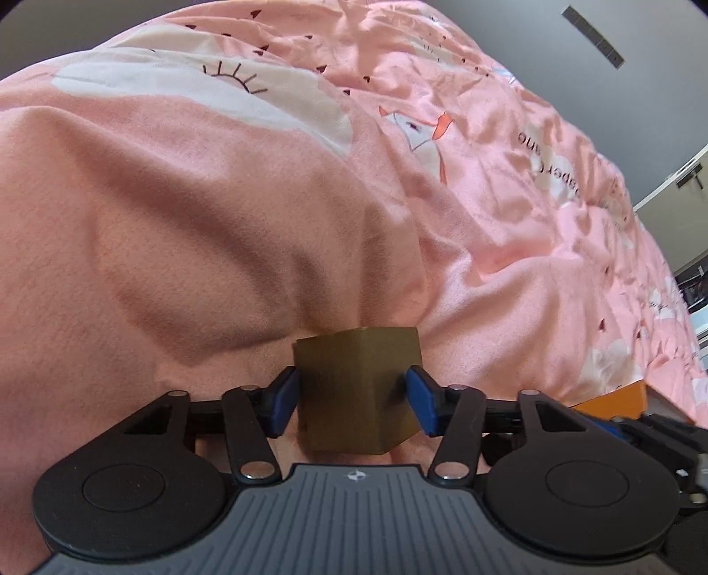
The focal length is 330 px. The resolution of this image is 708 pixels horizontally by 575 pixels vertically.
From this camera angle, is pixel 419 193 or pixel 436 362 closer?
pixel 436 362

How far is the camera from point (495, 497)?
0.05 meters

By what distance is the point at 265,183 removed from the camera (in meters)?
0.12

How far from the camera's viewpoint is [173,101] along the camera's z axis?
0.350 ft

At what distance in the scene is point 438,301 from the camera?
20.3cm

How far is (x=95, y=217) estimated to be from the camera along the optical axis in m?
0.07

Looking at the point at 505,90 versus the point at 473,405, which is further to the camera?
the point at 505,90

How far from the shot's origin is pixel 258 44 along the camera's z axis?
25.6 cm

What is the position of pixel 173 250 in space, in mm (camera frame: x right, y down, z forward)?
(-59, -15, 95)

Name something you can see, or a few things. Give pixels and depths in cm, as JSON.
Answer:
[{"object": "pink quilt", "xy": [177, 199], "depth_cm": 9.4}, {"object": "gold block", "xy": [359, 394], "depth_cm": 12.4}]

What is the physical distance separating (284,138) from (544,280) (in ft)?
0.79

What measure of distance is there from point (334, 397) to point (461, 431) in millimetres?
65

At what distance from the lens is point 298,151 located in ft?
0.44

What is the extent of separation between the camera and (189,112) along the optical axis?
0.11m

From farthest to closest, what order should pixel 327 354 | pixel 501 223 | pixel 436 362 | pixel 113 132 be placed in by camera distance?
1. pixel 501 223
2. pixel 436 362
3. pixel 327 354
4. pixel 113 132

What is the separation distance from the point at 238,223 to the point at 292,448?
9.7 centimetres

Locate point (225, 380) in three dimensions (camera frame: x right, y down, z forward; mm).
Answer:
(-48, 32, 114)

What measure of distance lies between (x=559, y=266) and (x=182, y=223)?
1.025 ft
